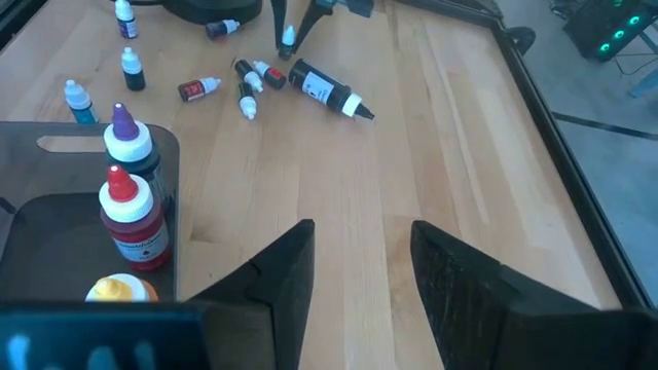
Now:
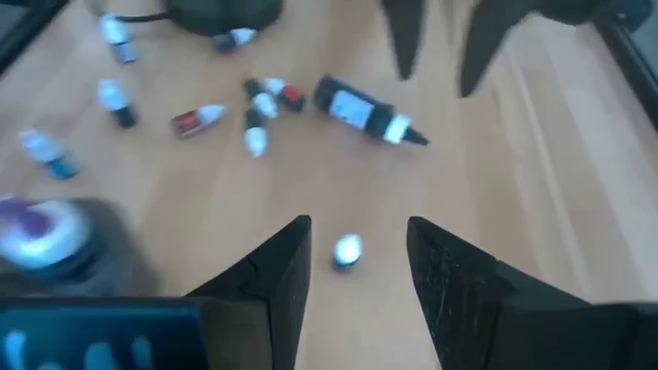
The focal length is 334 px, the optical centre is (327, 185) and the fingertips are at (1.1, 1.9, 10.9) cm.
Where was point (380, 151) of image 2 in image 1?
[339, 122]
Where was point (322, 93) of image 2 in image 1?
[295, 74]
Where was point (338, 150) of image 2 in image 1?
[309, 119]
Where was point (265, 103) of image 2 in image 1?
[254, 79]
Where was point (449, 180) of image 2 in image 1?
[389, 145]
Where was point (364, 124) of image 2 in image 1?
[327, 100]
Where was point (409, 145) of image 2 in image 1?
[360, 118]
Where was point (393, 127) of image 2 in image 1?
[348, 104]
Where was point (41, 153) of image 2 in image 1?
[75, 102]
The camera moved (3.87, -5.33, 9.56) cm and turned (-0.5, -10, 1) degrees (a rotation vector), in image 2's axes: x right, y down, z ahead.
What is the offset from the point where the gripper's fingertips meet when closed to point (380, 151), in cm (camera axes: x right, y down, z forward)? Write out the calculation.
In image 1: (339, 122)
Lens distortion: small
With the camera's turn undone = (339, 122) rotated by (0.5, 10, -1) degrees = (397, 117)
Parallax in y = 117 - 151 = -34 px
Pixels from centre = 117 - 185 = -68 px
Depth = (focal length · move down - pixels from centre · move ahead) / parallax = (334 · (-5.33) - (-68) · 9.56) / (-34) = (-1780.22 - (-650.08)) / (-34) = -1130.14 / (-34) = 33.2 cm
Right of the camera = (x - centre x) · depth / focal length = (380 - 327) · 33.2 / 334 = 5.3 cm
Down from the camera = (y - centre y) · depth / focal length = (151 - 185) · 33.2 / 334 = -3.4 cm
Offset = (right, down, depth) - fingertips = (5.3, -3.4, 33.2) - (1.1, 1.9, 10.9) = (4.2, -5.3, 22.3) cm
If I closed now, would that point be between the fingertips? no
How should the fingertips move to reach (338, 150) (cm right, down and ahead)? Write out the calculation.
In image 1: (309, 119)
Lens distortion: small
With the camera's turn undone = (309, 119) rotated by (0.5, 10, -1) degrees = (366, 115)
Parallax in y = 115 - 150 = -35 px
Pixels from centre = 115 - 185 = -70 px
Depth = (focal length · move down - pixels from centre · move ahead) / parallax = (334 · (-5.33) - (-70) · 9.56) / (-35) = (-1780.22 - (-669.2)) / (-35) = -1111.02 / (-35) = 31.7 cm
Right of the camera = (x - centre x) · depth / focal length = (338 - 327) · 31.7 / 334 = 1.0 cm
Down from the camera = (y - centre y) · depth / focal length = (150 - 185) · 31.7 / 334 = -3.3 cm
Offset = (right, down, depth) - fingertips = (1.0, -3.3, 31.7) - (1.1, 1.9, 10.9) = (-0.1, -5.2, 20.8) cm
If I closed now, would that point be between the fingertips? no
